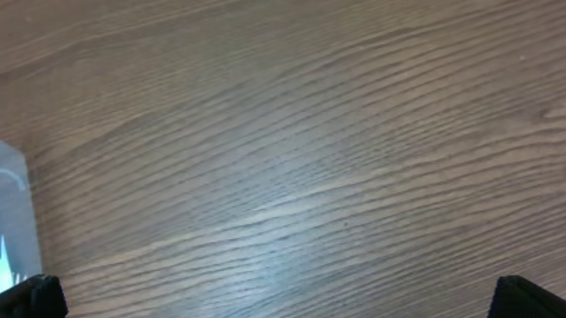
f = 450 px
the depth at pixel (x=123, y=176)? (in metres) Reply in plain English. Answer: Pixel (x=123, y=176) sits 0.410 meters from the camera.
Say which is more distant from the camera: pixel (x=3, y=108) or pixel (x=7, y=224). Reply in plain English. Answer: Of pixel (x=3, y=108) and pixel (x=7, y=224), the more remote from the camera is pixel (x=3, y=108).
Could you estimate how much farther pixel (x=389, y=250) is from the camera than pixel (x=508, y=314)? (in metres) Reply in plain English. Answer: Pixel (x=389, y=250) sits deeper in the scene than pixel (x=508, y=314), by 0.289 meters.
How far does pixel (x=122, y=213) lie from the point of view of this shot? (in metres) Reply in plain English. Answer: The z-distance from the camera to pixel (x=122, y=213) is 0.402 meters.
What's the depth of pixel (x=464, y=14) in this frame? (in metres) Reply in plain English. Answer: Along the camera's viewing axis, pixel (x=464, y=14) is 0.432 meters out.
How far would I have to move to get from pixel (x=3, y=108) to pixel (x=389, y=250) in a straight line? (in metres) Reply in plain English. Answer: Pixel (x=3, y=108) and pixel (x=389, y=250) are 0.393 meters apart.
